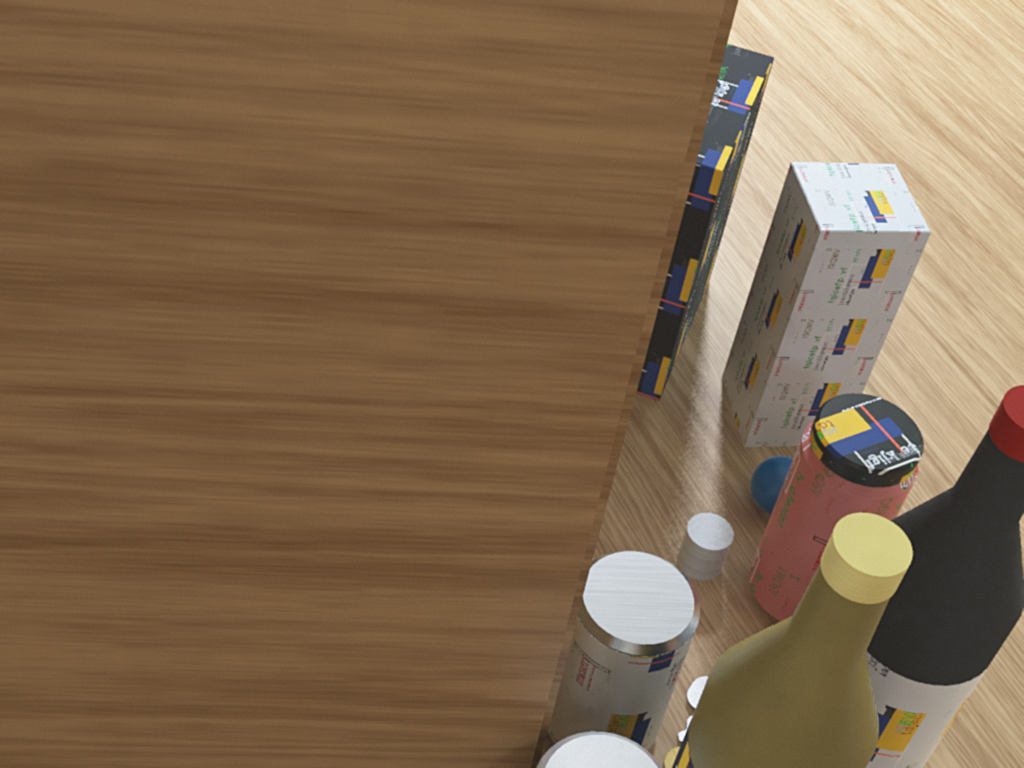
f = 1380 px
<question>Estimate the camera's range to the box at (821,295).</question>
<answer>34.0 inches</answer>
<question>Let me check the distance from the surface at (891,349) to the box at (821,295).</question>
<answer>8.4 inches</answer>
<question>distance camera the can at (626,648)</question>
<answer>27.1 inches</answer>
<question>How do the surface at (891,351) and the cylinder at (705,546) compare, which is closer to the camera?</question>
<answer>the cylinder at (705,546)</answer>
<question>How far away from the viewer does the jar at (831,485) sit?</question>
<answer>30.1 inches</answer>
